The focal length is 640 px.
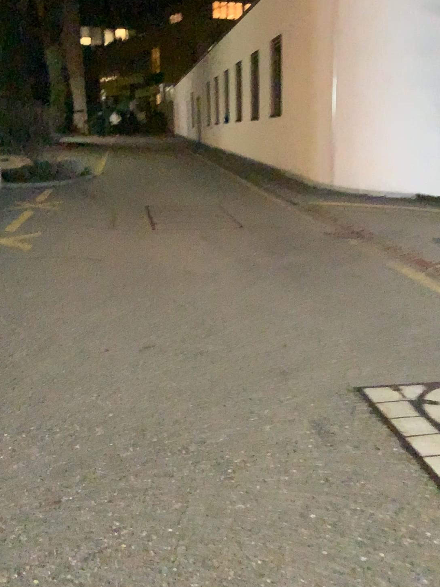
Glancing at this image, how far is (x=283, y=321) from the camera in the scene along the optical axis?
441cm

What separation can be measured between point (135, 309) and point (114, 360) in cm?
88

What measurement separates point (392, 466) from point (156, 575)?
1098 mm

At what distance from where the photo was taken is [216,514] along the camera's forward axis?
2339mm

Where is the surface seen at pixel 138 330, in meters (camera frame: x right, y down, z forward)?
(-0.54, 0.24, 4.23)

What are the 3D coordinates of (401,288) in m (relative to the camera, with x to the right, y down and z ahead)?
(1.40, -0.04, 4.95)

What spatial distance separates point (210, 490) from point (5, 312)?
8.52ft

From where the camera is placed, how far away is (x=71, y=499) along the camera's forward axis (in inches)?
95.3

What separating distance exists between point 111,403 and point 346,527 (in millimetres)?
1387

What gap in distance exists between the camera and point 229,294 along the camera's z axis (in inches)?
191

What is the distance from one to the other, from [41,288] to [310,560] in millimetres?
3410

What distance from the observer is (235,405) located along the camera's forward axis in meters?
3.20

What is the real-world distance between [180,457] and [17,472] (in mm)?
661

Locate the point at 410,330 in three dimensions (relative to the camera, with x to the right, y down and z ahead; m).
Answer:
(1.26, 0.24, 4.25)

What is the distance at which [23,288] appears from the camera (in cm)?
495

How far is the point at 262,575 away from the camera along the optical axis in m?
2.05

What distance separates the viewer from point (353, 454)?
8.99 ft

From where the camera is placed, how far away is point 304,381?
3.51 meters
